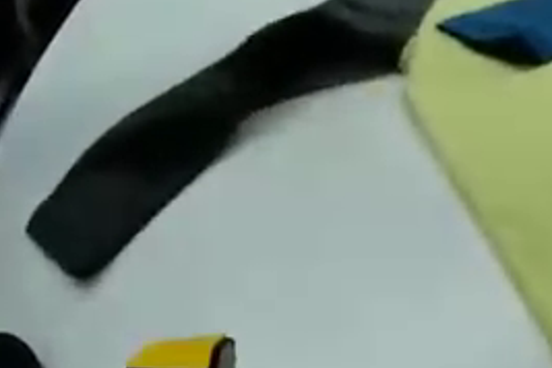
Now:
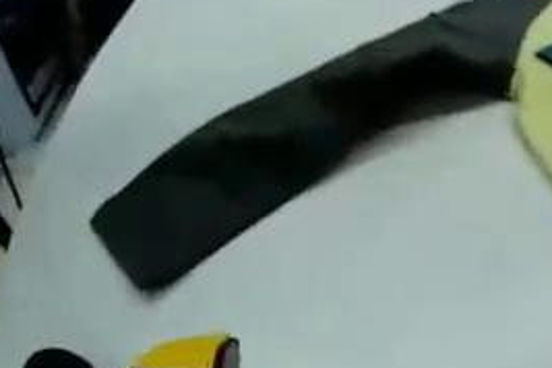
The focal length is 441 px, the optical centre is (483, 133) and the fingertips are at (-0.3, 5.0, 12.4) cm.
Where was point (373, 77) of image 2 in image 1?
[271, 54]
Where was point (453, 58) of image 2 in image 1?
[346, 32]
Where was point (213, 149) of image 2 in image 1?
[136, 135]
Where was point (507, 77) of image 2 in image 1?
[397, 49]
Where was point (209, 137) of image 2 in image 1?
[132, 123]
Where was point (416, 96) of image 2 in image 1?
[312, 70]
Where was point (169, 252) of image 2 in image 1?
[99, 240]
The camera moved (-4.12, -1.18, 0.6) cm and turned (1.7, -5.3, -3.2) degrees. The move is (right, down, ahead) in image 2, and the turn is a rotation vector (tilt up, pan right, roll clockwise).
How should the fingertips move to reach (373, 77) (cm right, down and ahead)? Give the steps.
Same point in image 1: (271, 54)
Lens distortion: too large to triangulate
Depth ≈ 26.3 cm
Right of the camera ≈ -6.8 cm
Down from the camera ≈ -3.4 cm
Offset = (right, down, depth) − fingertips = (-6.8, -3.4, 26.3) − (-0.3, 5.0, 12.4) = (-6.5, -8.4, 13.9) cm
Between the fingers? no
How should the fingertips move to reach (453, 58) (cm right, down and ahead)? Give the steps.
Same point in image 1: (346, 32)
Lens distortion: too large to triangulate
Depth ≈ 28.5 cm
Right of the camera = (x − centre x) × depth / focal length = (453 − 483) × 28.5 / 441 = -1.9 cm
Down from the camera = (y − centre y) × depth / focal length = (58 − 133) × 28.5 / 441 = -4.8 cm
Offset = (right, down, depth) − fingertips = (-1.9, -4.8, 28.5) − (-0.3, 5.0, 12.4) = (-1.6, -9.8, 16.1) cm
Between the fingers? no
